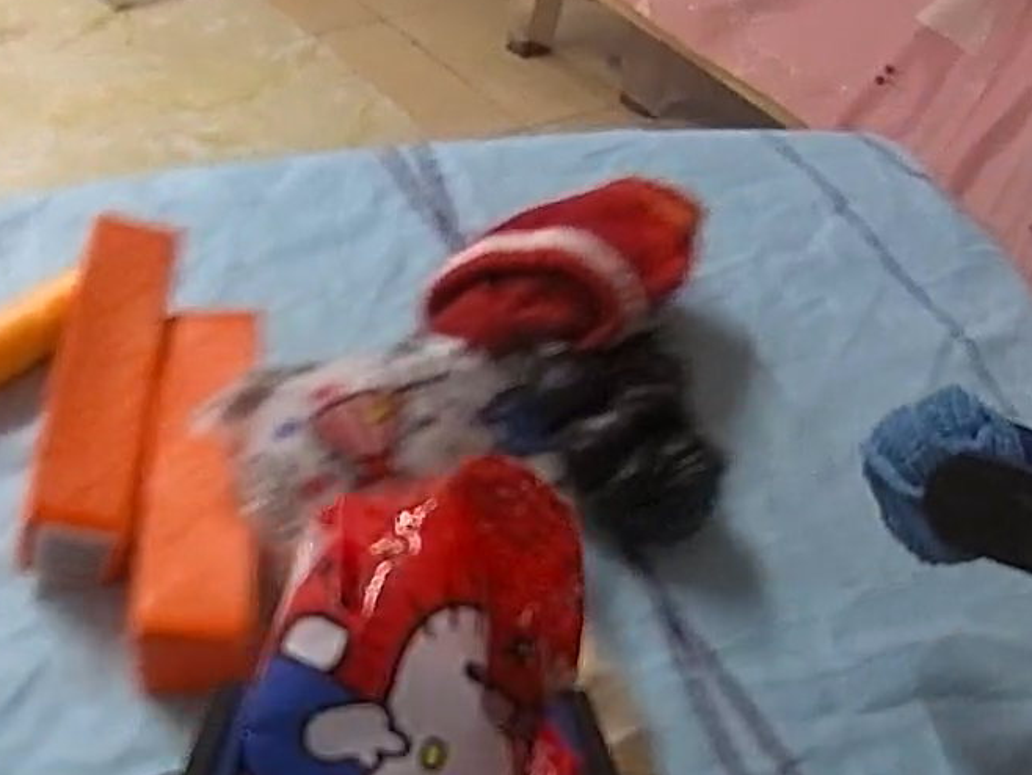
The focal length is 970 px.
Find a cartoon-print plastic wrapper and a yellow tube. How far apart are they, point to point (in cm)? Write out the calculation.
Cartoon-print plastic wrapper: pixel (405, 758), depth: about 10.5 cm
Yellow tube: pixel (13, 339), depth: about 23.6 cm
Gap in the image plane: about 12.3 cm
Depth gap = 23.6 - 10.5 = 13.1 cm
Total distance = sqrt(gap in the image plane^2 + depth gap^2) = sqrt(12.3^2 + 13.1^2) = 18.0 cm
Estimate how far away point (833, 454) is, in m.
0.264
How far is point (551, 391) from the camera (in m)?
0.229
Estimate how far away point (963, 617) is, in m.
0.232
